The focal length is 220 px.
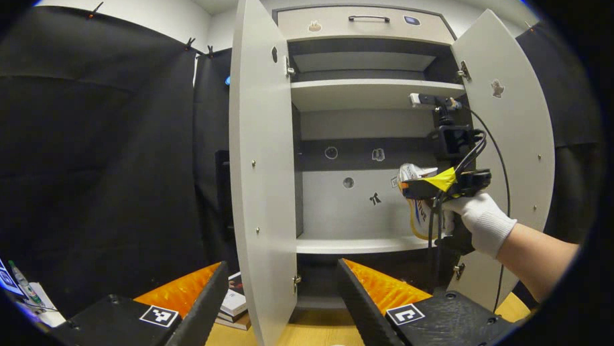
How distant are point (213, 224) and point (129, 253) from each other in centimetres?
43.8

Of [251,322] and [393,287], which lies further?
[251,322]

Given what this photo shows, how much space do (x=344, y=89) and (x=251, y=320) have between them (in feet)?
1.824

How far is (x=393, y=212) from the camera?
0.693 m

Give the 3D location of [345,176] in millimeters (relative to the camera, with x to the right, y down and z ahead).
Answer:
(130, 14, 709)

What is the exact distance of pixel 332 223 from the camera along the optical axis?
0.721m

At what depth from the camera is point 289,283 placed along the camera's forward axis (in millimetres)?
395

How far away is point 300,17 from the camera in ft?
1.388

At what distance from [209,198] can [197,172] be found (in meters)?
0.149

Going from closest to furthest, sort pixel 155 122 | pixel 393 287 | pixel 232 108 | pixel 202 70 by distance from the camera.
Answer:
pixel 393 287 → pixel 232 108 → pixel 155 122 → pixel 202 70

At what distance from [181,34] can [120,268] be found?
161.4 cm

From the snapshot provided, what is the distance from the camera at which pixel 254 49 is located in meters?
0.247

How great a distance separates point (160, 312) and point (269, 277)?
0.257m

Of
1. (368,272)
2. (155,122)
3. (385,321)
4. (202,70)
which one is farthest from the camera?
(202,70)

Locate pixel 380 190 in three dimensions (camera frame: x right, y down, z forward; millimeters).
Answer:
(250, 68, 696)

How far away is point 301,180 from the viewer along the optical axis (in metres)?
0.692

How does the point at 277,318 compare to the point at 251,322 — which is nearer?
the point at 251,322

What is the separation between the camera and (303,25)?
0.424 meters

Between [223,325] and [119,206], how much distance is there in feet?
1.945

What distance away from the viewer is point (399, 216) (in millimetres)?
691

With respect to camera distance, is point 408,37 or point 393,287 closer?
point 393,287

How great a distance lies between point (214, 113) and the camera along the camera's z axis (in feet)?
3.005

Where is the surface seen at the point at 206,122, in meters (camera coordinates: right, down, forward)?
(-0.477, -0.276, 0.913)
